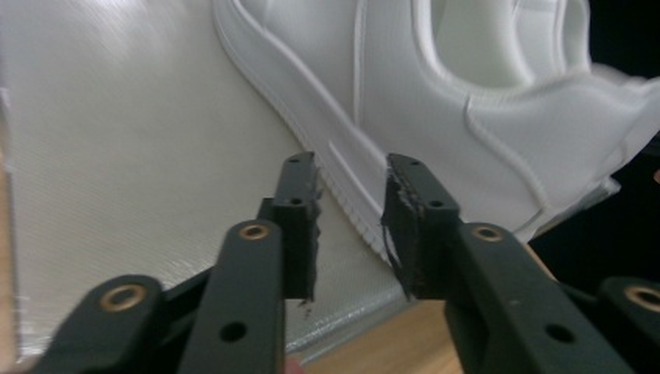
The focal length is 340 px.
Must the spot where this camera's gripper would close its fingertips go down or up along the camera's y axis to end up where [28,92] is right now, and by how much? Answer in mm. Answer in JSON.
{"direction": "up", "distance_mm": 98}

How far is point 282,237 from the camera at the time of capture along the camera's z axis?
0.249 ft

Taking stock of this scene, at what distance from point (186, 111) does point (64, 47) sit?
0.151 meters

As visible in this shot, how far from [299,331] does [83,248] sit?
0.654 feet

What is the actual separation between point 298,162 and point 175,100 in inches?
14.64

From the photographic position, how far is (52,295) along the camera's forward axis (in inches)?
9.91

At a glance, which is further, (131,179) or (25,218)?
(131,179)

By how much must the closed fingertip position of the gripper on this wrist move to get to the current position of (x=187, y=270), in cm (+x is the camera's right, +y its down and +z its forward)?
(-13.9, 7.3, 19.4)

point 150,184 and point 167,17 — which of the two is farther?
point 167,17

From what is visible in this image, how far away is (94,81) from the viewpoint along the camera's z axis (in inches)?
15.02

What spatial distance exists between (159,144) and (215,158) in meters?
0.061

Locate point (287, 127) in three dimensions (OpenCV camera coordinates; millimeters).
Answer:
(-61, -85, 480)

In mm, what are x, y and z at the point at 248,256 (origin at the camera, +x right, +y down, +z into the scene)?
(-16, 14, 68)

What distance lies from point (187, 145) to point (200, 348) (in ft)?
1.234

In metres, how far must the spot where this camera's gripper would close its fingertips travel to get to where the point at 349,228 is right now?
0.313

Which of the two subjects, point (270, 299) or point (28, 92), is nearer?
point (270, 299)

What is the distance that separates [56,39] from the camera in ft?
1.287

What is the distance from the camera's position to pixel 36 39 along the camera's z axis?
0.381 metres

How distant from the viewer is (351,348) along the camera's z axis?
1.082 feet

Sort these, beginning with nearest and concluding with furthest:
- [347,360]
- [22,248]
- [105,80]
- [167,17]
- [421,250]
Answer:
[421,250]
[22,248]
[347,360]
[105,80]
[167,17]

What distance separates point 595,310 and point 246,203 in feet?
1.130

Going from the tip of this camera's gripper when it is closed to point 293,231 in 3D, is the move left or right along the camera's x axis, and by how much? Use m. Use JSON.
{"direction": "left", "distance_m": 0.019}

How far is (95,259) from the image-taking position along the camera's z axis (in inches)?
10.97

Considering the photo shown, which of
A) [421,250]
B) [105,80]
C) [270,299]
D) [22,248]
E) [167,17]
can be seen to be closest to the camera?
[270,299]

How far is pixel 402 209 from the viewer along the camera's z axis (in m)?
0.094

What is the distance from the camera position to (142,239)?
0.304 meters

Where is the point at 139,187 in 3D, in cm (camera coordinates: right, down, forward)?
(-18.9, 0.0, 33.3)
